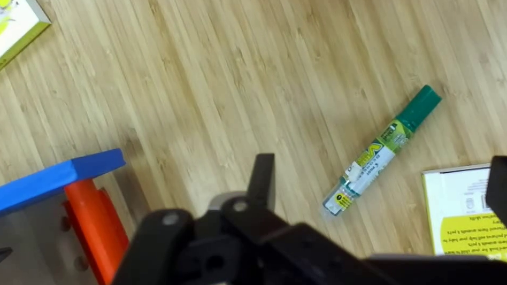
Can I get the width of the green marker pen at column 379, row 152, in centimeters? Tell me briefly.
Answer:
The breadth of the green marker pen at column 379, row 152 is about 2.0 centimeters.
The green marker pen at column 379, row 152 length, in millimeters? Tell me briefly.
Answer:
At full length, the green marker pen at column 379, row 152 measures close to 127 millimeters.
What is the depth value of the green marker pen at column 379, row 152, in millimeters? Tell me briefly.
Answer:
From the lens, the green marker pen at column 379, row 152 is about 306 millimeters away.
